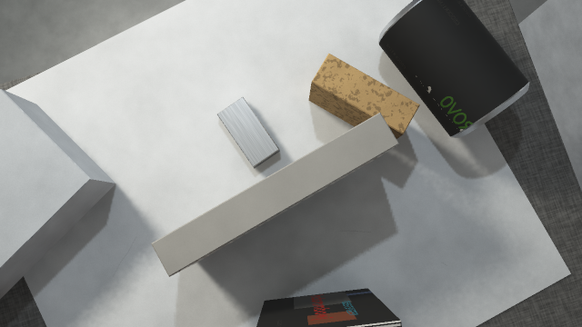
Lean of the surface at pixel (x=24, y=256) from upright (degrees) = 0 degrees
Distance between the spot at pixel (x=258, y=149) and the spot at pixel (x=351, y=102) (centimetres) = 10 centimetres
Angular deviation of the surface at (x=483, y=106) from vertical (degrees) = 63 degrees
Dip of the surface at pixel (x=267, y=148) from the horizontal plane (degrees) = 1 degree
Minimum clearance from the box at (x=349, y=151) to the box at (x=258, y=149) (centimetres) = 2 centimetres
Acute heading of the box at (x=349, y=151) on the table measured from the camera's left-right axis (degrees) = 30 degrees
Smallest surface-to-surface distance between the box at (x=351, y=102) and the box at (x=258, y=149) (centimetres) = 5 centimetres
